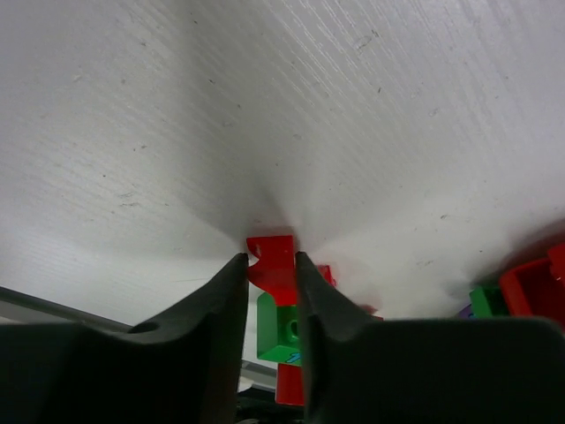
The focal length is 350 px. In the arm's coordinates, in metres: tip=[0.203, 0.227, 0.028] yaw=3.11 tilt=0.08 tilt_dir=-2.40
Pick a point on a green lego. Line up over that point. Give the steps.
Green lego: pixel (277, 324)
Where the gripper would land: (272, 259)
Error right in the image ≈ 0.001 m
Error up in the image ≈ -0.027 m
Image right, in the arm's axes = (cos(yaw), sin(yaw)) = (cos(3.11), sin(3.11)) = (-1.000, 0.032)
Image up, in the arm's axes = (-sin(yaw), cos(yaw)) = (-0.032, -1.000)
Move = error right × image right + error up × image up = 0.001 × (-1.000, 0.032) + (-0.027) × (-0.032, -1.000) = (0.000, 0.027) m
Target = tip + move = (0.203, 0.227) + (0.000, 0.027) = (0.203, 0.254) m
Length of the move = √(0.000² + 0.027²) = 0.027 m
Already lined up (within 0.02 m)? 0.027 ≥ 0.02, so no
